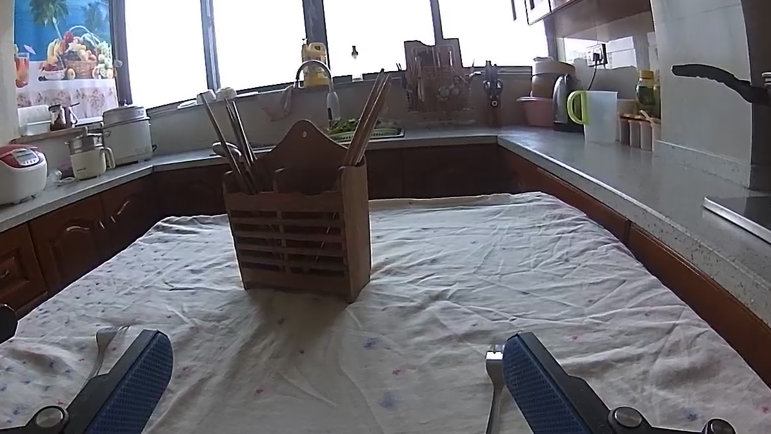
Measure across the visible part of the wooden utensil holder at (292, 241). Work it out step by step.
Actual span ≈ 13.6 cm
Edge pixels: (294, 167), (303, 291)
Span in the image = √((303 − 294)² + (291 − 167)²) = 124 px
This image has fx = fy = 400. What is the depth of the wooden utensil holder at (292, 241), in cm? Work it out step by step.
Distance from the camera = focal length × actual span ÷ span in the image = 400 × 13.6 ÷ 124 = 43.9 cm
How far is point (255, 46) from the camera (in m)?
2.161
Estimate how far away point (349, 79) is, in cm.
196.6
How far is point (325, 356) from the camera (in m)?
0.318
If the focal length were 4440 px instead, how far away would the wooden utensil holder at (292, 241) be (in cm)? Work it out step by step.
Distance from the camera = focal length × actual span ÷ span in the image = 4440 × 13.6 ÷ 124 = 487.0 cm
